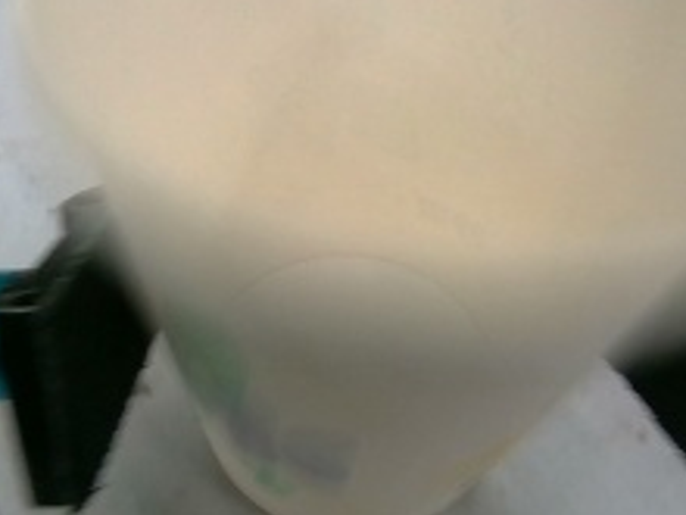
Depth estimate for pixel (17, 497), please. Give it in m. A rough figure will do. 0.10 m or so.
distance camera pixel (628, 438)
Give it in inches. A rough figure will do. About 5 in.
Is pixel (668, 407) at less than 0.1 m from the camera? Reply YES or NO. YES.
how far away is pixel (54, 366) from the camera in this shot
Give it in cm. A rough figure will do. 7 cm.
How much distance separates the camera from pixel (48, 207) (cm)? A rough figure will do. It's 15 cm away.
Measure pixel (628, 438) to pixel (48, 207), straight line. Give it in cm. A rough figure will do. Around 12 cm, point to point.
